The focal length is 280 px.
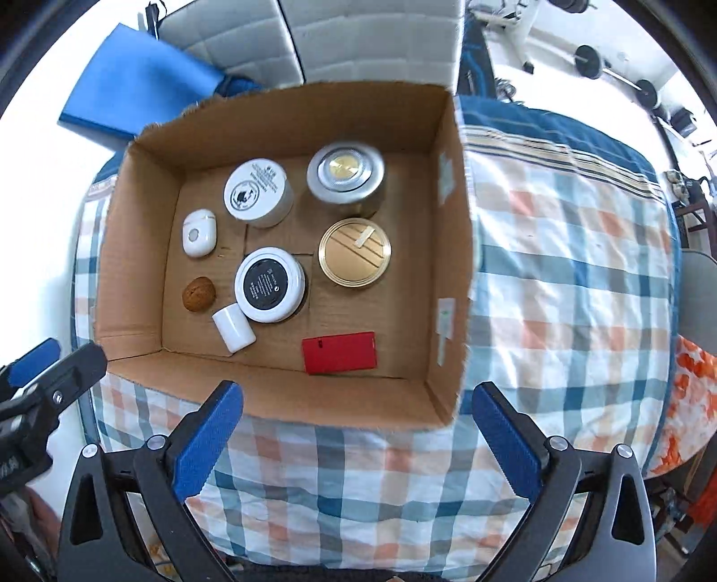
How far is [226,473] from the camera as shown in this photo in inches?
10.89

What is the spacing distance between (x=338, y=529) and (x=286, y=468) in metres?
0.105

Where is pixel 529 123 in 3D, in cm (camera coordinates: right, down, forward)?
(21.6, -22.5, 23.5)

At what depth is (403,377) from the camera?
25.4 cm

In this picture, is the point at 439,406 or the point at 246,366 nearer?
the point at 439,406

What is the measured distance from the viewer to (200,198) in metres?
0.287

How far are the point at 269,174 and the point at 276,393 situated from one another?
0.200m

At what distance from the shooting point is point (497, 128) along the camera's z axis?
24.6 cm

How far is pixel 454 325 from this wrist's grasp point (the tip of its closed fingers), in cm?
8.3

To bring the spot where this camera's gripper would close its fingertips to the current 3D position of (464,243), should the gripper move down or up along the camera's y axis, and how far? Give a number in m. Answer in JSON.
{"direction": "up", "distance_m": 0.075}

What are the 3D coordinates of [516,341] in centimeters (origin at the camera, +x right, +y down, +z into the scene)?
(16.4, 3.7, 24.5)

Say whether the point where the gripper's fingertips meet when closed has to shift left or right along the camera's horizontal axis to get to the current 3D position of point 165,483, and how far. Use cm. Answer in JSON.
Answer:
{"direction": "left", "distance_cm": 5.1}

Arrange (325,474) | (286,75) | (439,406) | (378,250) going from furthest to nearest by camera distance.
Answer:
(286,75)
(325,474)
(378,250)
(439,406)

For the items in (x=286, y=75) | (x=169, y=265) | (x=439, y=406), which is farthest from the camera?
(x=286, y=75)

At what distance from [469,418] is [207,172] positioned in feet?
1.379

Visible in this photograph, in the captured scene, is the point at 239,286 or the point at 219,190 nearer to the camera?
the point at 239,286

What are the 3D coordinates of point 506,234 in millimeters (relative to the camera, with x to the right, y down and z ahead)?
(158, -73, 250)

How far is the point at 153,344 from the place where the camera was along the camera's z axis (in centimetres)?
27.4

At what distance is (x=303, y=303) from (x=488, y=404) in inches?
8.15

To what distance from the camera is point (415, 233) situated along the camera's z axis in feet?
0.845

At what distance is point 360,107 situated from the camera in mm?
197

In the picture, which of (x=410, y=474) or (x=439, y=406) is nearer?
(x=439, y=406)

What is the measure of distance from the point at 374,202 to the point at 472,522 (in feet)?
1.247

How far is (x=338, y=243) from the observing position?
23.7cm

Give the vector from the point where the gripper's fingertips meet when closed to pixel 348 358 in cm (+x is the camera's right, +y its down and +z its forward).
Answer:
(-0.7, 1.3, 12.1)

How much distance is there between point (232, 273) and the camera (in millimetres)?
279
